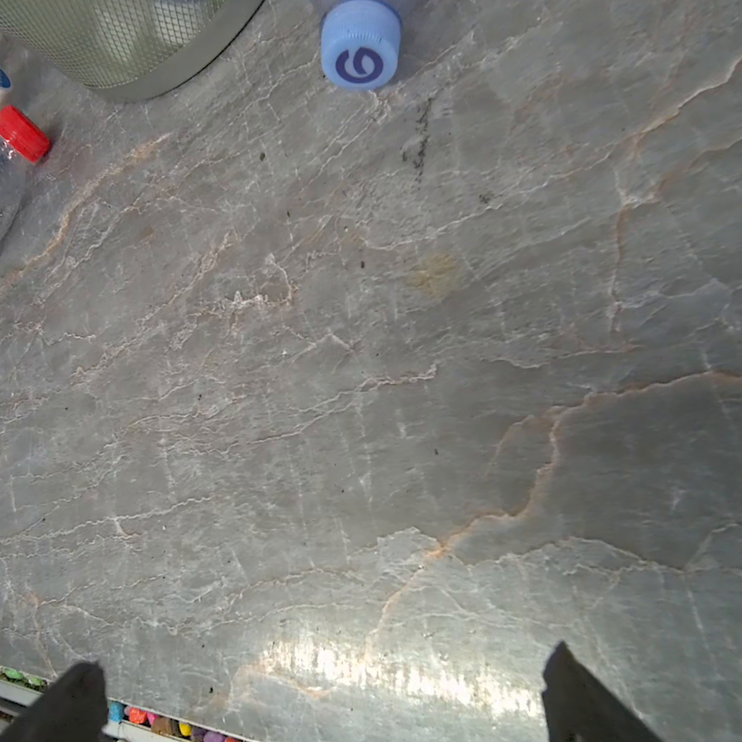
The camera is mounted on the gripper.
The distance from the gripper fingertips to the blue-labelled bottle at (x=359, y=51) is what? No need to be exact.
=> It's 21 cm.
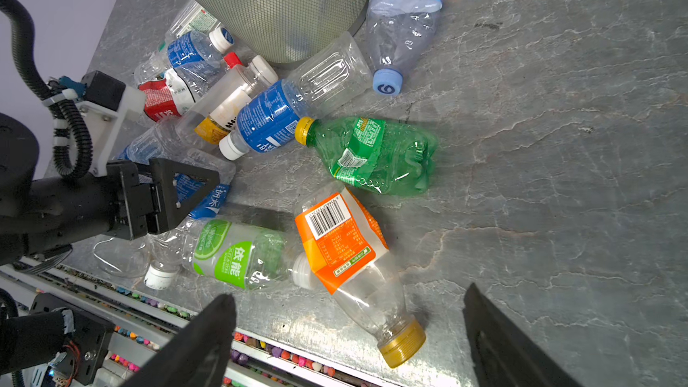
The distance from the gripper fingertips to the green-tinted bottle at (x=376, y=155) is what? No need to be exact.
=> It's 19 cm.
